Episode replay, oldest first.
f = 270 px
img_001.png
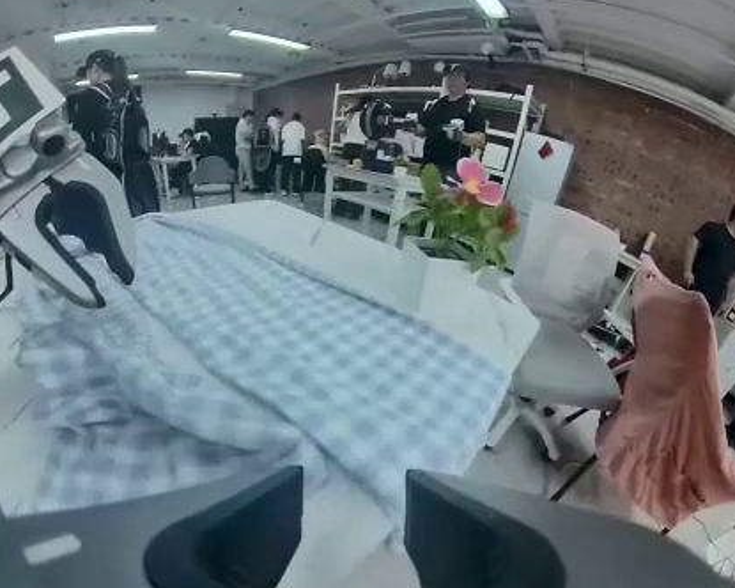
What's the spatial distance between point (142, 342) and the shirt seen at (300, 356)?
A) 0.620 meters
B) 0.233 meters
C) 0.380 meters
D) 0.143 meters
D)

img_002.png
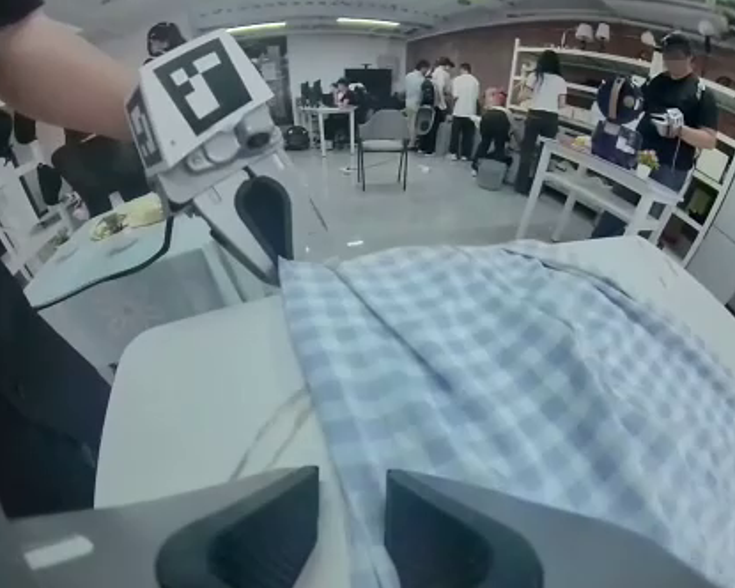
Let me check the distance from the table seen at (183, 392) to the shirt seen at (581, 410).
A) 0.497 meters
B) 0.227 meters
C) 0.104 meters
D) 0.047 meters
B)

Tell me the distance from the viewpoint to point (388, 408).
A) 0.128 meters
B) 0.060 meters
A)

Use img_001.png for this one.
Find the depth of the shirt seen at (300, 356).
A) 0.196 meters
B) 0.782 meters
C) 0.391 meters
A)

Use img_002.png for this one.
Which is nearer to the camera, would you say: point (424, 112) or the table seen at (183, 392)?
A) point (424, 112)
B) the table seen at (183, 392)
B)

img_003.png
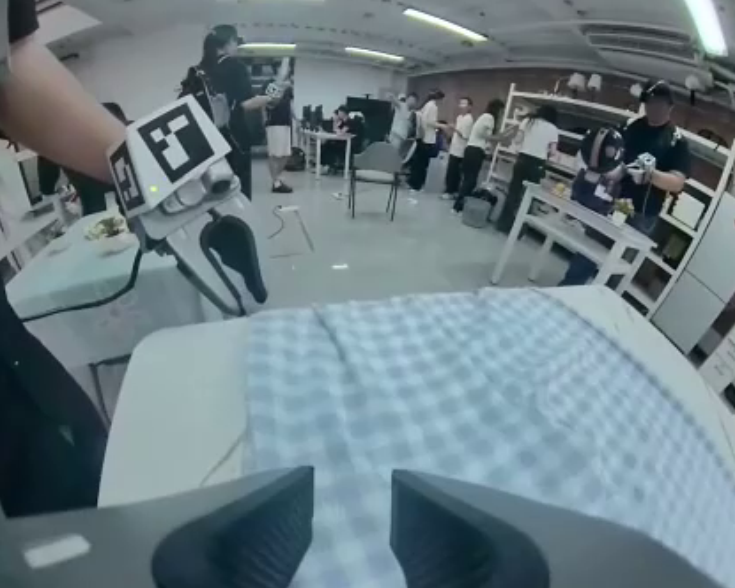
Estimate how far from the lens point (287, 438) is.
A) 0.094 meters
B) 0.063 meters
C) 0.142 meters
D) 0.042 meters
C)

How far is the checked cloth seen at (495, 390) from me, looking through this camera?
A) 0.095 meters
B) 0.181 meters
B)

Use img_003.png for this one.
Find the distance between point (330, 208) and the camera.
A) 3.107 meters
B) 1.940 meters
A)

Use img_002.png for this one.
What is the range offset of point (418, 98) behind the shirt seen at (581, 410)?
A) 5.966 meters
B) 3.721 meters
B)

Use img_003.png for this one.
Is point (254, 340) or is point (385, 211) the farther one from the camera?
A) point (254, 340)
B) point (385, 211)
B)

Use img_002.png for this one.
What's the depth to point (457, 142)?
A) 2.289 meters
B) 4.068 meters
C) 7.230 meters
B)

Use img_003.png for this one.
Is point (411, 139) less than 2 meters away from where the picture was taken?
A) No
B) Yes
A)

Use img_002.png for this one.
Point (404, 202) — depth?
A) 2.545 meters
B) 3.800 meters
A)

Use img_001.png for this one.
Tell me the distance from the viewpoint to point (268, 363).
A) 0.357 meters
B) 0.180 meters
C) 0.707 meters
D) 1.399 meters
B)

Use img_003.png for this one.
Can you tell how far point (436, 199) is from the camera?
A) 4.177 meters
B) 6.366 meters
A)

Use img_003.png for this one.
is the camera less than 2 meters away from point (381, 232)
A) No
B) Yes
A)

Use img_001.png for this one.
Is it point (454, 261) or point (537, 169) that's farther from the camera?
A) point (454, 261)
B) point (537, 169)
B)

